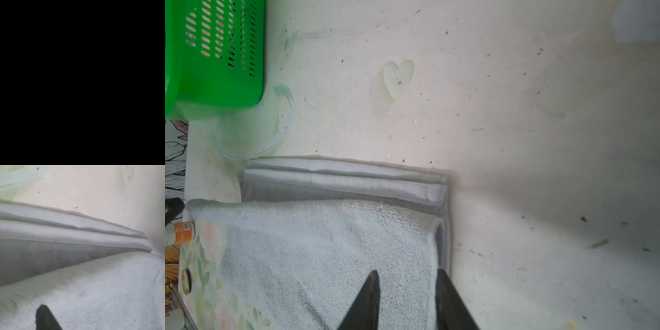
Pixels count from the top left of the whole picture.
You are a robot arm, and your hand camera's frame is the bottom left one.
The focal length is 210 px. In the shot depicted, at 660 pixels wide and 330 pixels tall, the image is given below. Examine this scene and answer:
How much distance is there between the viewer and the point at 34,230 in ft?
0.695

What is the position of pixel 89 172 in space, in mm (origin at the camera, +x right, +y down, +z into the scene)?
(9, -89, 275)

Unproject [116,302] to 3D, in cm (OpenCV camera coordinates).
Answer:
(3.4, 5.9, 30.6)

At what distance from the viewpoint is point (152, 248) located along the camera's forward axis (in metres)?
0.422

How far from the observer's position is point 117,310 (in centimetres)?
31.1

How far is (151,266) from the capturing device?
0.369 m

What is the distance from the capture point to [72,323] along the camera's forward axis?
249 mm

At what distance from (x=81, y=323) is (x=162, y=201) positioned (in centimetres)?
28.1

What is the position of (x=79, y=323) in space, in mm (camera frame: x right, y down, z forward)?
(-8, 74, 257)

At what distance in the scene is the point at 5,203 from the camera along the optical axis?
0.591 ft

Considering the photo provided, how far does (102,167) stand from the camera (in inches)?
11.69

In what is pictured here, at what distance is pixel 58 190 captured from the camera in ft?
0.772

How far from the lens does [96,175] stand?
28.9 cm
